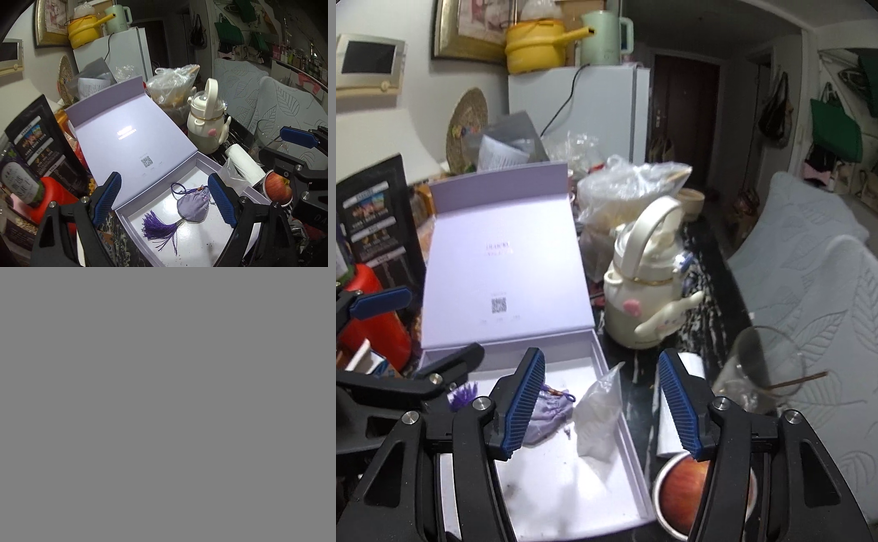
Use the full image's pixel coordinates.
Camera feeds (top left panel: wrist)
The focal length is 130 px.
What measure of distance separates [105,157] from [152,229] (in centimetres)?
17.5

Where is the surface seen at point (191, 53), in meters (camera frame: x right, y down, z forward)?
(0.633, -1.890, 2.294)

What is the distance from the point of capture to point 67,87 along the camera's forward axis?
0.36 metres

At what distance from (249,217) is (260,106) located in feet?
1.65

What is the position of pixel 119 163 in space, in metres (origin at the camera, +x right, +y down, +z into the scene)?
(-0.089, 0.049, 0.241)

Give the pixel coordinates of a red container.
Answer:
(54, 189)

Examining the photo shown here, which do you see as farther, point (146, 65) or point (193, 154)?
point (146, 65)

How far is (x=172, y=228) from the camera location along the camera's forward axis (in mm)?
195

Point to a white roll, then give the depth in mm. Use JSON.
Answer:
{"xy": [244, 162], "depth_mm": 269}

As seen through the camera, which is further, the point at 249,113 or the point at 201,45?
the point at 201,45

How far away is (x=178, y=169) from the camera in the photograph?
26.1cm

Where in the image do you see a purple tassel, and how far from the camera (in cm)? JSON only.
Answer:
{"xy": [158, 226], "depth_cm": 20.6}

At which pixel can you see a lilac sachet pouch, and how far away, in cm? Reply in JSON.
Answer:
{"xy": [194, 206], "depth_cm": 20.9}

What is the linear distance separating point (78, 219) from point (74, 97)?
518mm

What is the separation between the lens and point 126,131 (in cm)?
27.9

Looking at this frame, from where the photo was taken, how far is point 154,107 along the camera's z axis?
32.3 cm

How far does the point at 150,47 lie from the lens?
2.85 m

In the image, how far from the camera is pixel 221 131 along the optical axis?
0.910 ft

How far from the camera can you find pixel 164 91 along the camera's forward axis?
0.33 m

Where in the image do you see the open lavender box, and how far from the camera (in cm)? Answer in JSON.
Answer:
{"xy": [127, 213], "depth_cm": 22.2}

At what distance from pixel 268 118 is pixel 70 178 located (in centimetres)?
66.3

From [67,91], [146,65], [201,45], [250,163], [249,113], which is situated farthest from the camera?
[201,45]
